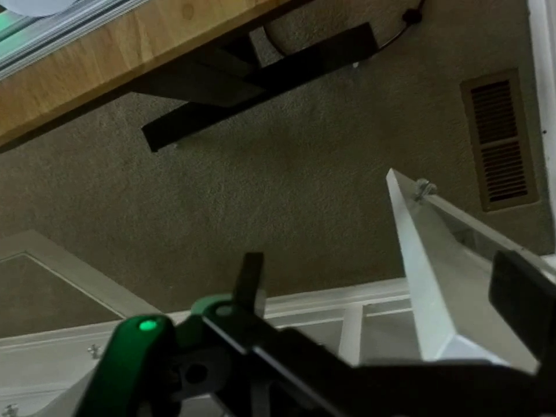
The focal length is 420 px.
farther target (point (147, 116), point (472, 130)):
point (147, 116)
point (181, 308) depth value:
1343mm
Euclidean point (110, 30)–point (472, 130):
909mm
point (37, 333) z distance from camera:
1477mm
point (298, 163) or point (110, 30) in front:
point (110, 30)
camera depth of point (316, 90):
1136mm
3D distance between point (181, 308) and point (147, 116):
592mm
